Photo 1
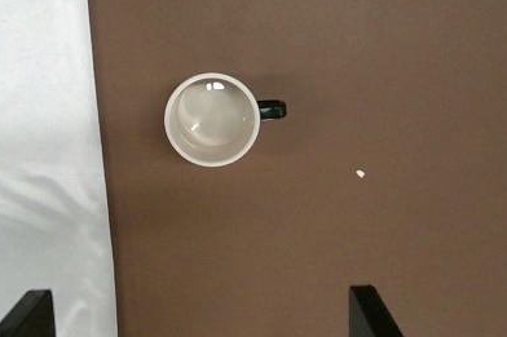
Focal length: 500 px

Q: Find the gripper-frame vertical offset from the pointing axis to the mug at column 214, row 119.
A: Up: 0.4 cm
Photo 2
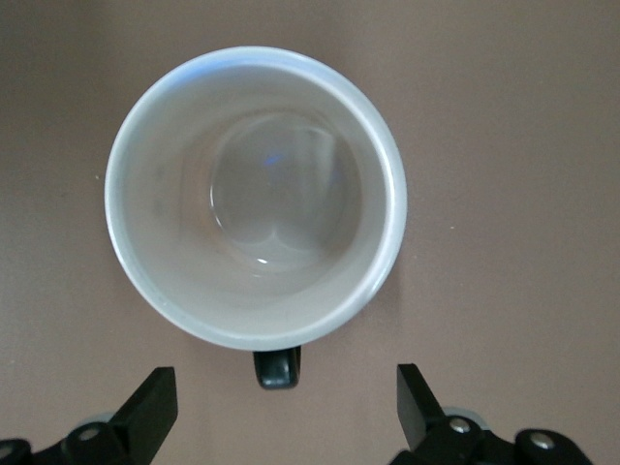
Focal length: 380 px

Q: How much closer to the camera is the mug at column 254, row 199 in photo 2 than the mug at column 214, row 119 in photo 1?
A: 37.7 cm
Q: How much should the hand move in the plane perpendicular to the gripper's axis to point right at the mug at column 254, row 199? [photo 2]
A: Left: 2.0 cm, up: 7.4 cm
